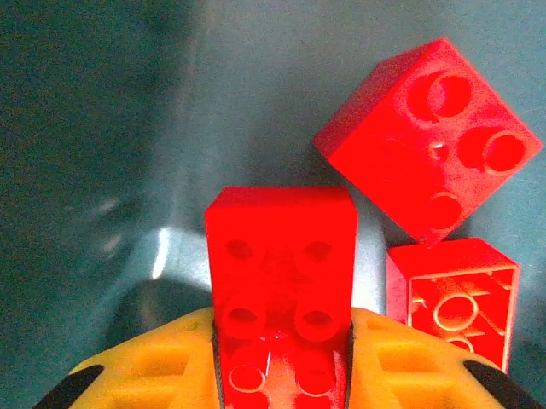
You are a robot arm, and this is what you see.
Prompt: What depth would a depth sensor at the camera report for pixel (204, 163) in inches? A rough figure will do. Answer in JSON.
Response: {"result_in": 4}

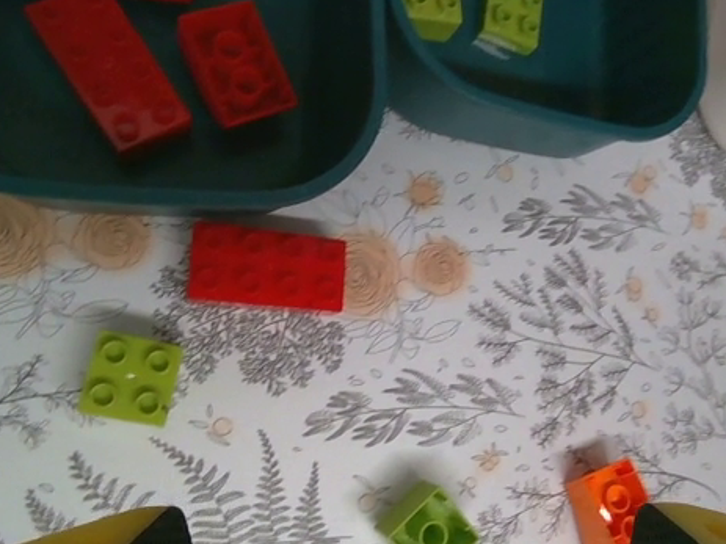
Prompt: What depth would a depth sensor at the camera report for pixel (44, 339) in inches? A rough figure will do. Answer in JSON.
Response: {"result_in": 10}

